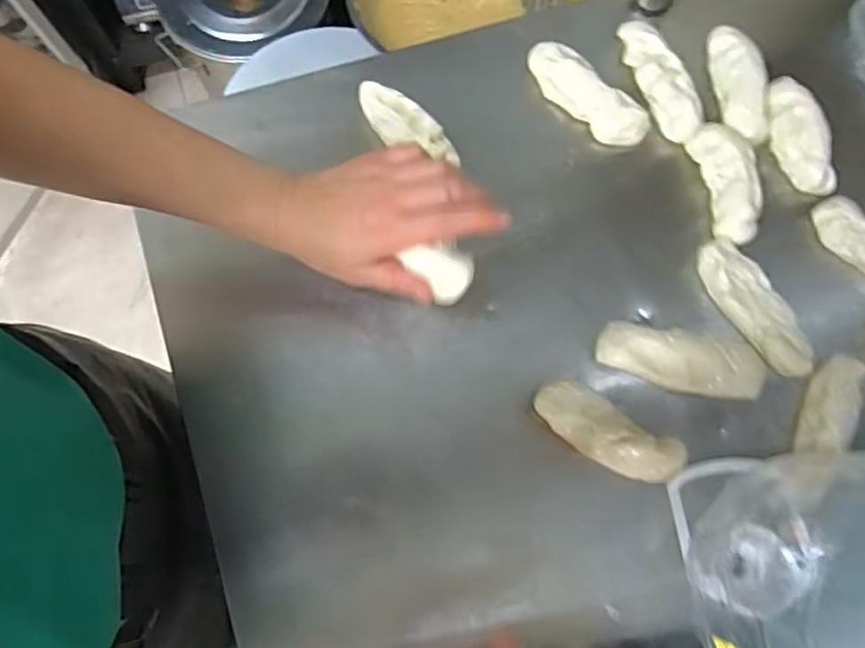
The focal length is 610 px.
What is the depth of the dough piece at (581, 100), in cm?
54.5
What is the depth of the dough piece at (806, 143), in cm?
53.5
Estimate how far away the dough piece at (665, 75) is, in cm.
54.5
